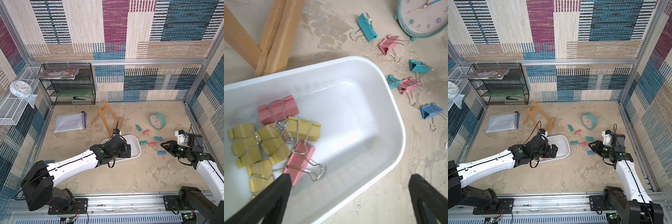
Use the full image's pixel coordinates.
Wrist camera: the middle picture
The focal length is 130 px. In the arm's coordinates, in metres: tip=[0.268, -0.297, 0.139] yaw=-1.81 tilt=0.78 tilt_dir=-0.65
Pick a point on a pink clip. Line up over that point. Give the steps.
Pink clip: pixel (299, 161)
Going straight down, the gripper lands at: (325, 158)
Offset right in the picture: about -0.038 m
Offset up in the picture: about 0.001 m
Picture right, in the arm's axes = (cos(yaw), sin(yaw)) = (cos(-1.81), sin(-1.81)) = (-0.237, -0.972)
Picture up, in the arm's axes = (-sin(yaw), cos(yaw)) = (0.972, -0.237)
Move = offset right * picture right + offset up * picture up = -0.038 * (-0.237, -0.972) + 0.001 * (0.972, -0.237) = (0.010, 0.037) m
Target = tip + move = (0.268, -0.297) + (0.010, 0.037) = (0.278, -0.260) m
Distance to move = sqrt(0.010^2 + 0.037^2) = 0.038 m
Lined up already (within 0.02 m)? 0.038 >= 0.02, so no
